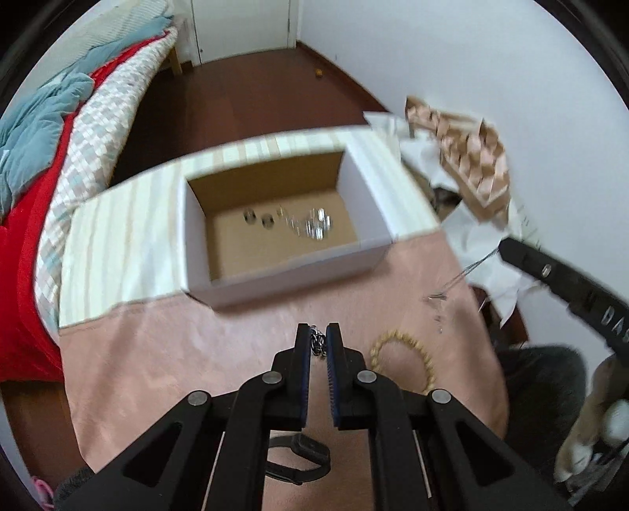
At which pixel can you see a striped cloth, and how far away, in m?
(117, 244), 0.245 m

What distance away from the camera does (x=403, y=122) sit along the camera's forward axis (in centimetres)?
74.0

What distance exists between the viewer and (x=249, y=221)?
271 mm

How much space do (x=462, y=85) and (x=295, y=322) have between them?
944 millimetres

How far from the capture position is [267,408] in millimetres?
64

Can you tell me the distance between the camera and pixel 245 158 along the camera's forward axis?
31.1 cm

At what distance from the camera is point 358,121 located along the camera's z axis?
1074mm

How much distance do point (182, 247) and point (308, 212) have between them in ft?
0.506

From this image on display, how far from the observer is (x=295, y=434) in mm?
190

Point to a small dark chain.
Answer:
[319, 343]

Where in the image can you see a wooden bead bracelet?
[400, 353]

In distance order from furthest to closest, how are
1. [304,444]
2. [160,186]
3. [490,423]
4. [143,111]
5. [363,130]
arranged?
[143,111] → [363,130] → [160,186] → [490,423] → [304,444]

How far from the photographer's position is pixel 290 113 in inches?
41.47

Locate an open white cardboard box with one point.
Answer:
[377,251]

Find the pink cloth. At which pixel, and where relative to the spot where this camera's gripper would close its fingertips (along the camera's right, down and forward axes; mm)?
[196, 353], offset (-122, 53, 82)

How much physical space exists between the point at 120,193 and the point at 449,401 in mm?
441

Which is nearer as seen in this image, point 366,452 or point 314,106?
point 366,452

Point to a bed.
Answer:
[47,157]

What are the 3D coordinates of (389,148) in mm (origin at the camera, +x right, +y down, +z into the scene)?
(121, -196, 351)

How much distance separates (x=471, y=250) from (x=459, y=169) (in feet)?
0.899

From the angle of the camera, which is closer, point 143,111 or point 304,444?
point 304,444

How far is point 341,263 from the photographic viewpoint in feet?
0.699

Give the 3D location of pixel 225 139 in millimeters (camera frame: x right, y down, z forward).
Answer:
(-421, -592, 948)
